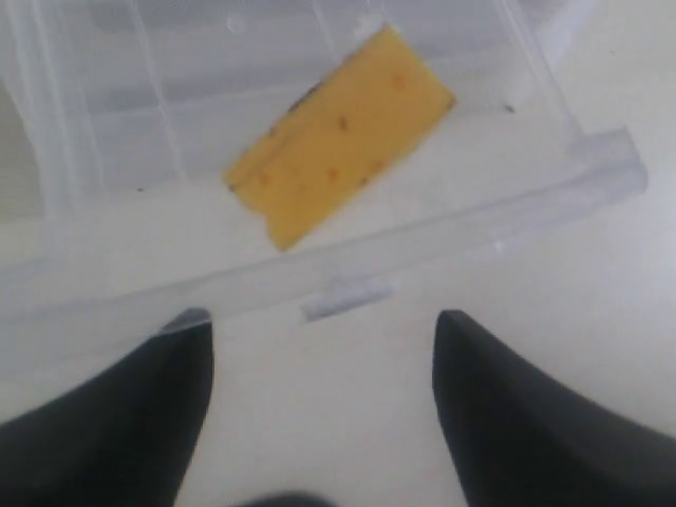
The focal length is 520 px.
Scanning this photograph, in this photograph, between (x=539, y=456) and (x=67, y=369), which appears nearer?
(x=539, y=456)

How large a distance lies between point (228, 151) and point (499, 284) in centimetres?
20.5

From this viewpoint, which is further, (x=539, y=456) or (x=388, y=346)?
(x=388, y=346)

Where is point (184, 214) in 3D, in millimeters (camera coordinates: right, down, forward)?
(-97, -10, 334)

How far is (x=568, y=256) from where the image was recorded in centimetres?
38.6

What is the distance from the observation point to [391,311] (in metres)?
0.335

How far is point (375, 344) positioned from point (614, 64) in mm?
379

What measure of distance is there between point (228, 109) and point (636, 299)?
12.39 inches

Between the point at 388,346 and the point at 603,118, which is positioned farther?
the point at 603,118

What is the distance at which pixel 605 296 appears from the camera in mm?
376

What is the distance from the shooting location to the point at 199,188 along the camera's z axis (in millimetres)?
345

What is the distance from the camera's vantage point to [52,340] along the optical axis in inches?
11.17

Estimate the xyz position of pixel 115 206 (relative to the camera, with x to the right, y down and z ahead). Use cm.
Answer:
(-13.8, -1.5, 32.7)

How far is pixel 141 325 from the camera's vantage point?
0.297 meters

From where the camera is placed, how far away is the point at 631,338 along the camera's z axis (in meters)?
0.364

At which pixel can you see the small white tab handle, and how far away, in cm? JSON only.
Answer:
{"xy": [346, 296], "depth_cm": 33.3}

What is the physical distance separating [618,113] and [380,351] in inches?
12.81

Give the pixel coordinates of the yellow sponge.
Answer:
[338,136]

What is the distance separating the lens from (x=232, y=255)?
1.079ft
